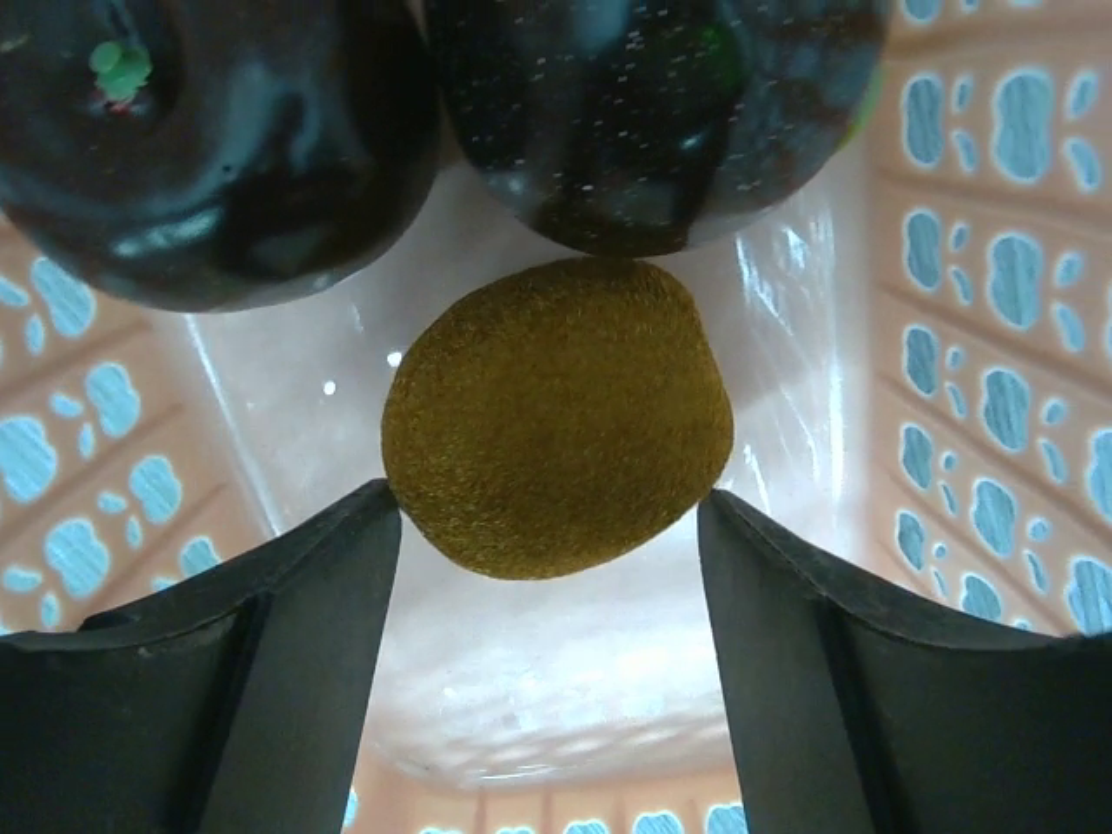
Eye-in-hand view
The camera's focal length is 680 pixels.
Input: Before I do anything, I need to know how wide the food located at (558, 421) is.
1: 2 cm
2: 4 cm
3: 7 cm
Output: 3
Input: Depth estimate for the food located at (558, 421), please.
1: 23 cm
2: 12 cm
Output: 2
